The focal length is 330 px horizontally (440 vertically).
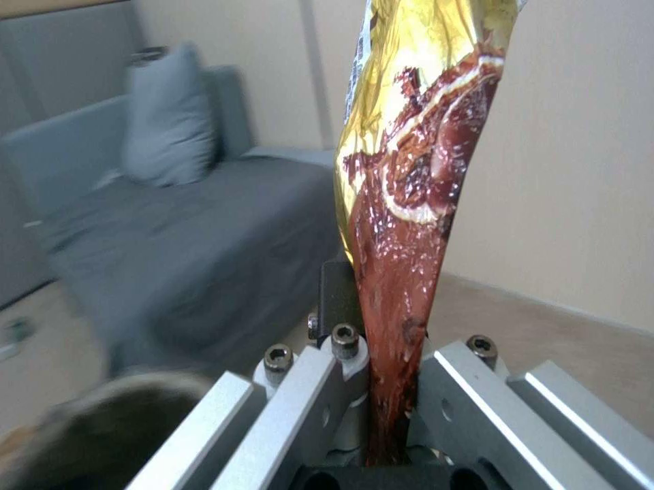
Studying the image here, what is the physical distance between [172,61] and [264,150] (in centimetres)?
38.4

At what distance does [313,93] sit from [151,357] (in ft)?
2.27

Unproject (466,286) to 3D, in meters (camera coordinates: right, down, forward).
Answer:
(0.409, 0.090, 0.983)

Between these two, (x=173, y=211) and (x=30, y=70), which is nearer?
(x=173, y=211)

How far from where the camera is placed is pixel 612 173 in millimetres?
605

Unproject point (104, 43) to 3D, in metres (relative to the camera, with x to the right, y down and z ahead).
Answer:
(-1.105, -0.753, 1.629)

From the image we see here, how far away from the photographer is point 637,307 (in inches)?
28.80

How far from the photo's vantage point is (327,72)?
36.54 inches

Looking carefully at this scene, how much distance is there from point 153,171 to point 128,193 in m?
0.11

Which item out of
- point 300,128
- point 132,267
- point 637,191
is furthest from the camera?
point 300,128

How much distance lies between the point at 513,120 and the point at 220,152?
3.210ft

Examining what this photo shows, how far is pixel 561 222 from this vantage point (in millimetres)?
730

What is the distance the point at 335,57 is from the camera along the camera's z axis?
2.885 ft

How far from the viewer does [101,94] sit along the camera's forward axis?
1.65 meters

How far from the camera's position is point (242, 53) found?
1170 mm

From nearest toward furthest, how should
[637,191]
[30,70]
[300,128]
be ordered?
1. [637,191]
2. [300,128]
3. [30,70]

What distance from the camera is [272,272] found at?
86.4 centimetres

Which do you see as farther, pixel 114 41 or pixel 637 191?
pixel 114 41

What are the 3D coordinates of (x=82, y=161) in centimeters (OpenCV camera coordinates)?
(-113.0, -29.1, 151.6)

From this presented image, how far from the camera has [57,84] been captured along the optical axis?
153.1cm

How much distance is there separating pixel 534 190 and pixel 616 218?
0.491 feet

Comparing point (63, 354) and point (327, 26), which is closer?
point (327, 26)

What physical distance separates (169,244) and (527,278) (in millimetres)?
924
